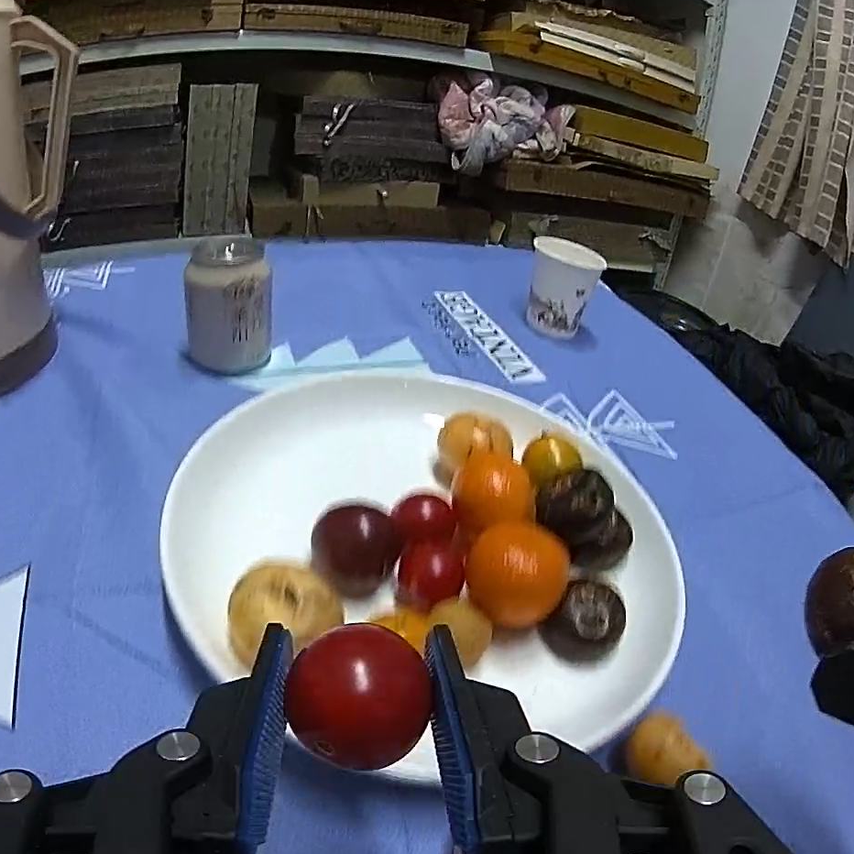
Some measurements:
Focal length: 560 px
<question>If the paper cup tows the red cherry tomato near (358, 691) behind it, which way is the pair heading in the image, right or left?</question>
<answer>Right.</answer>
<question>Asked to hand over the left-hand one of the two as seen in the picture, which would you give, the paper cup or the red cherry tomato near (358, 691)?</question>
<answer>The red cherry tomato.</answer>
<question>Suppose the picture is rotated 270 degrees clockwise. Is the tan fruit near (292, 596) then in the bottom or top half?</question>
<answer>Bottom.</answer>
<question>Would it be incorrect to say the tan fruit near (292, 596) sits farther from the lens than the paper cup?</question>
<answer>Yes.</answer>
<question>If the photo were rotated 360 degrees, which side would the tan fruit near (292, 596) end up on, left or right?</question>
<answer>Left.</answer>
